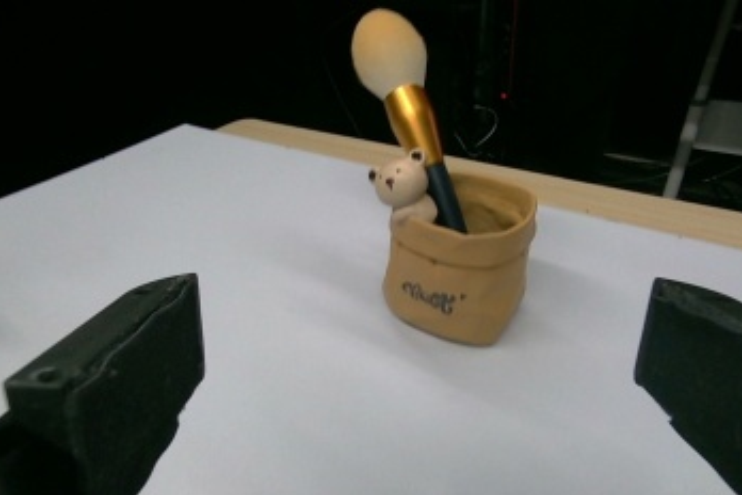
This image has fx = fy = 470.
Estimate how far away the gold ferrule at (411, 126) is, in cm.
25.9
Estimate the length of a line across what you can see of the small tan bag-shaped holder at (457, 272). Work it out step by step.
Real span ≈ 9.6 cm
Edge pixels: (445, 338), (472, 176)
Apparent span = √((472 − 445)² + (338 − 176)²) = 164 px
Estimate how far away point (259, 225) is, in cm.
40.1
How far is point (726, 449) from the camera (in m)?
0.070
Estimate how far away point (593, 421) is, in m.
0.218
